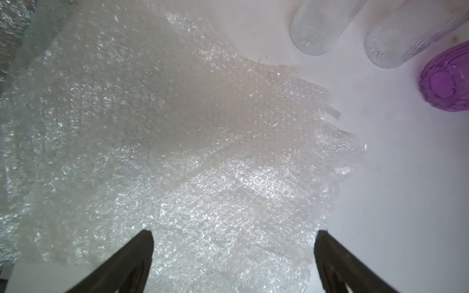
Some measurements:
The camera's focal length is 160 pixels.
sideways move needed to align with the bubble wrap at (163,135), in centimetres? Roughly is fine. Roughly 10 centimetres to the left for the bubble wrap at (163,135).
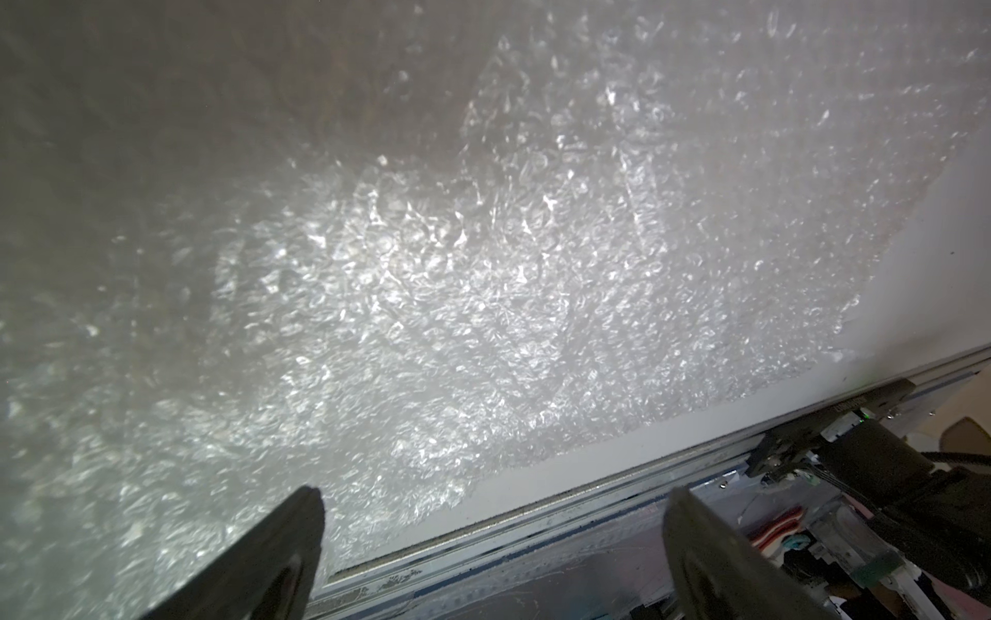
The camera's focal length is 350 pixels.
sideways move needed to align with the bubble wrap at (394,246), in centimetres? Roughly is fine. Roughly 3 centimetres to the left for the bubble wrap at (394,246).
